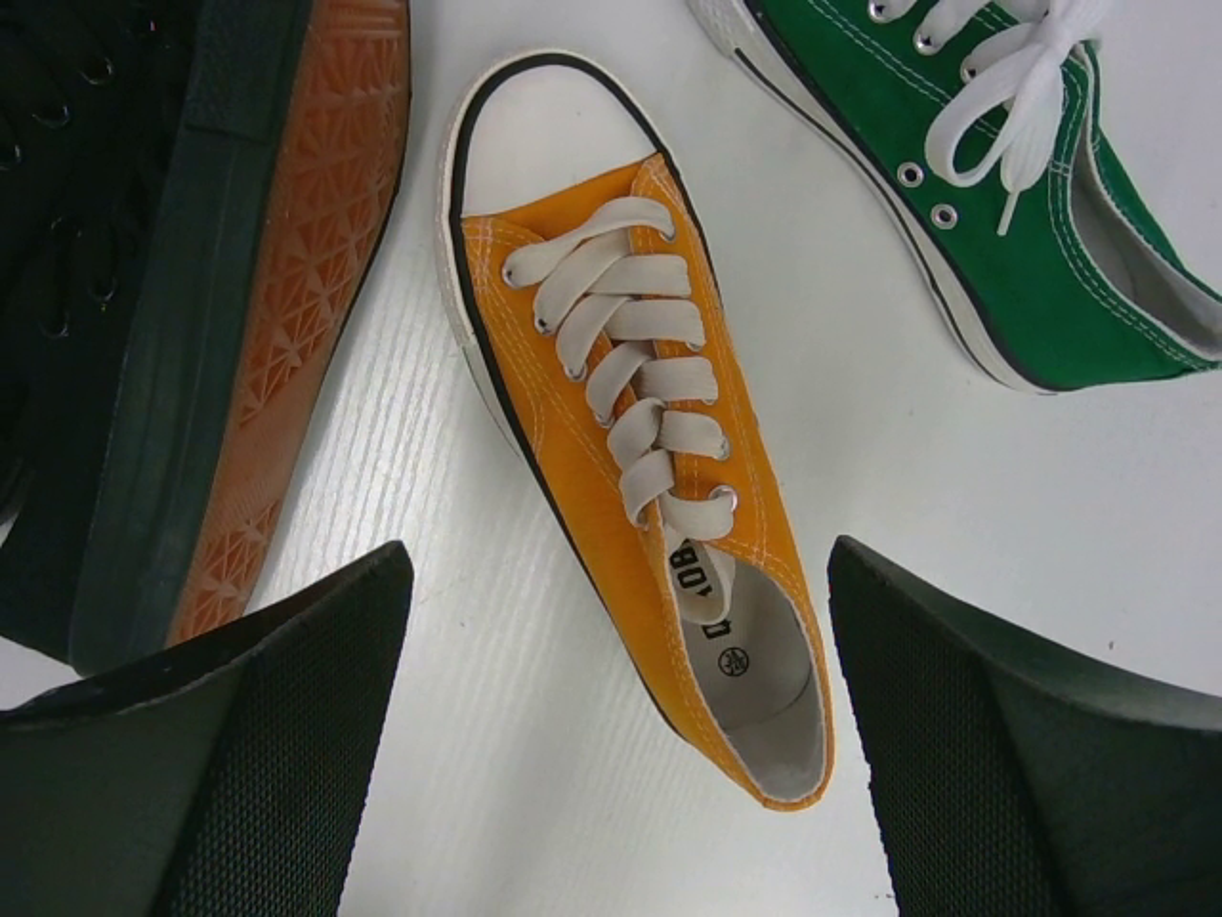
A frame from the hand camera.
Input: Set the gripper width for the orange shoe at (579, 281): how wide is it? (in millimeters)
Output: 72 millimeters
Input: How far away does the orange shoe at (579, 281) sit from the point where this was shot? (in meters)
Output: 0.218 meters
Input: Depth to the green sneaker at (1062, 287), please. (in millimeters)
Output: 237 millimeters
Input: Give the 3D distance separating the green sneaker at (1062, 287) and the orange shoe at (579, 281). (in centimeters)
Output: 15.4 centimeters
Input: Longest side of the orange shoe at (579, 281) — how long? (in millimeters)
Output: 233 millimeters
